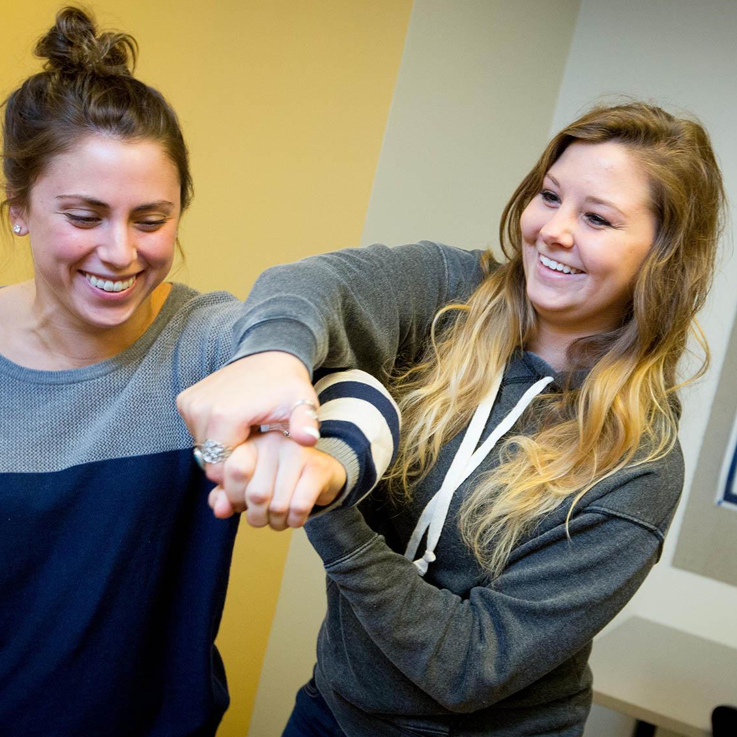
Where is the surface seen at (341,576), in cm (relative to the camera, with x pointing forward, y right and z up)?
(106, -3, -25)

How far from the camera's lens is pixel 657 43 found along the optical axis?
308 centimetres

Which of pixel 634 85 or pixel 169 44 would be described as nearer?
pixel 169 44

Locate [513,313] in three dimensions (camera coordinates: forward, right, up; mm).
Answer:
(1274, 209, 79)

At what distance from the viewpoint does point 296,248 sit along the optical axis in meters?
2.28

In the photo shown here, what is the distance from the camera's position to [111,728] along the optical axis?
1107 mm

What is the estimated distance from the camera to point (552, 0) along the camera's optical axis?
3038mm

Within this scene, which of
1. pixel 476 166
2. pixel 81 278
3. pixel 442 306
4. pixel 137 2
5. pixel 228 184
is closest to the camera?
pixel 81 278

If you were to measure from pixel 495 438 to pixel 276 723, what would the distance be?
1719 mm

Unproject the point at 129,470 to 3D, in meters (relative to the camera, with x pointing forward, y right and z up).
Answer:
(1.10, -0.30, -0.13)

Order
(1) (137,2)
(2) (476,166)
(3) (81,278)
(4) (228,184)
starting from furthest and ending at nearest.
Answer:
(2) (476,166) → (4) (228,184) → (1) (137,2) → (3) (81,278)

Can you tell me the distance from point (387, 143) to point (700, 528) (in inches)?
64.8

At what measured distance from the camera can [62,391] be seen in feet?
3.67

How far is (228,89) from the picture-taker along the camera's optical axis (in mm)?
2004

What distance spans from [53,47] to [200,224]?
0.93 m

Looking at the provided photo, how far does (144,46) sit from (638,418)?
124 centimetres

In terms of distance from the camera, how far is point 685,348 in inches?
54.2

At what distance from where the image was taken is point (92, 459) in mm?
1088

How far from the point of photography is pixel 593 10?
10.6ft

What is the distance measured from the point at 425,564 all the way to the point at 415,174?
1506 millimetres

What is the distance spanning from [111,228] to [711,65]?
2.55m

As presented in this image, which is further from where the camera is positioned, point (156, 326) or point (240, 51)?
point (240, 51)

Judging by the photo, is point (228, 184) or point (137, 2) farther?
point (228, 184)
